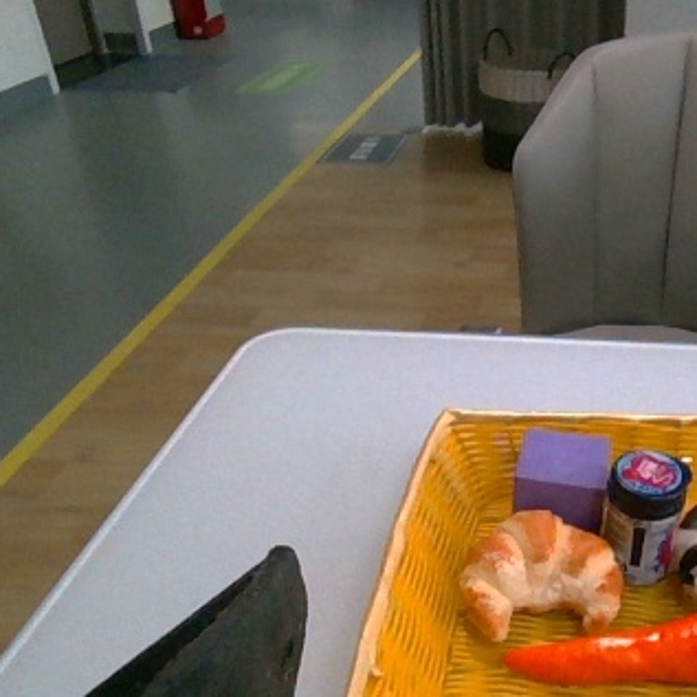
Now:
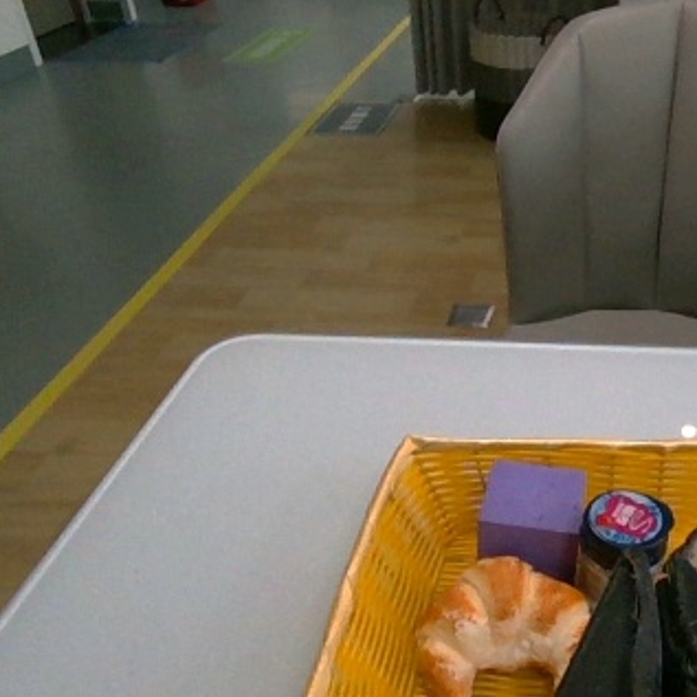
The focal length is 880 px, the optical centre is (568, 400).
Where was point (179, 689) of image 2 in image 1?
hidden
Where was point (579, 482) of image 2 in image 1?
[604, 448]
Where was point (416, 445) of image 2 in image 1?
[454, 417]
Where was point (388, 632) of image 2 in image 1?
[433, 574]
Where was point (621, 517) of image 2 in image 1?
[645, 472]
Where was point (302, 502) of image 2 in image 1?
[343, 473]
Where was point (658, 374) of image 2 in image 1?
[670, 368]
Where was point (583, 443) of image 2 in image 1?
[607, 415]
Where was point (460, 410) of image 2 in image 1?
[487, 397]
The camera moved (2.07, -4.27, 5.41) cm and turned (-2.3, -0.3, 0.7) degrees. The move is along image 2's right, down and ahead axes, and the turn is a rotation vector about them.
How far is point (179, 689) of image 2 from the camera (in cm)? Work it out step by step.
In image 1: hidden, so can't triangulate
Depth by eye ≈ 50.4 cm
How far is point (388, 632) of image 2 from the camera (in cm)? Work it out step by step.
In image 1: (433, 574)
Lens distortion: small
Corrected for the turn = (433, 574) rotated by (2.3, 0.3, -0.7) degrees = (441, 539)
Disparity in y = 539 − 632 = -93 px
Pixels from centre = 539 − 400 = 139 px
Depth = (focal length × move down − pixels from centre × move ahead) ÷ disparity = (880 × (-4.27) − 139 × 5.41) ÷ (-93) = (-3757.6 − 751.99) ÷ (-93) = -4509.59 ÷ (-93) = 48.5 cm
